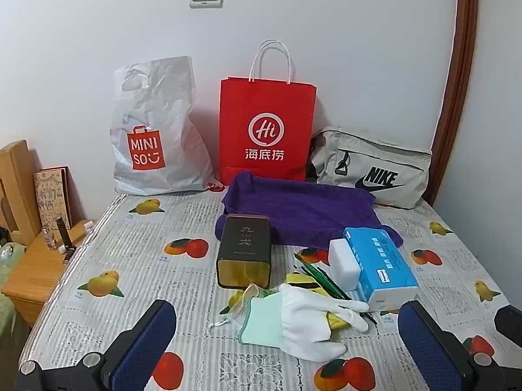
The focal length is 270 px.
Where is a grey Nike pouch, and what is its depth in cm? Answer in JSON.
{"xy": [372, 168], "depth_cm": 66.1}
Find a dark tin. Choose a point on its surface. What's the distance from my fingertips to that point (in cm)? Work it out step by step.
Where the fingertips would meet: at (287, 295), depth: about 13.1 cm
Dark tin: at (245, 251), depth: about 39.0 cm
Ahead = object depth - fingertip depth = 39.0 - 13.1 = 25.9 cm
Right of the fingertips: about -6.3 cm
Down from the fingertips: about 0.2 cm
Distance = sqrt(ahead^2 + right^2 + down^2) = sqrt(25.9^2 + (-6.3)^2 + 0.2^2) = 26.7 cm
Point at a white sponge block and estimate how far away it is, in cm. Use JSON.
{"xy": [344, 264], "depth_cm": 41.6}
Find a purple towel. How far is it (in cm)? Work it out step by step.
Location: (305, 207)
Edges: (222, 205), (379, 220)
Size in the image = sqrt((379 - 222)^2 + (220 - 205)^2) = 158 px
Physical size: about 34.4 cm
Depth = focal length * physical size / size in the image = 270 * 34.4 / 158 = 58.8 cm
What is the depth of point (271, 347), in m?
0.328
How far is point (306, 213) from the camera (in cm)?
61.0
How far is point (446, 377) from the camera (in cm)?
6.5
